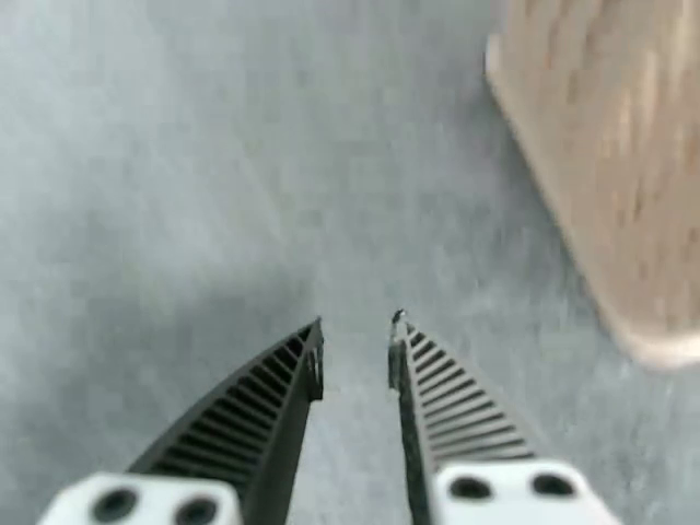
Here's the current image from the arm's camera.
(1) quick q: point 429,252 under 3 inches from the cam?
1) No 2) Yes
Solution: 1)
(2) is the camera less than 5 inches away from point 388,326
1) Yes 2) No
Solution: 2)
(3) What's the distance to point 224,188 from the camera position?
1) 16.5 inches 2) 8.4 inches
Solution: 2)
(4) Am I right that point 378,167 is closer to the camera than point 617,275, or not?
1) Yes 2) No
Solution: 2)
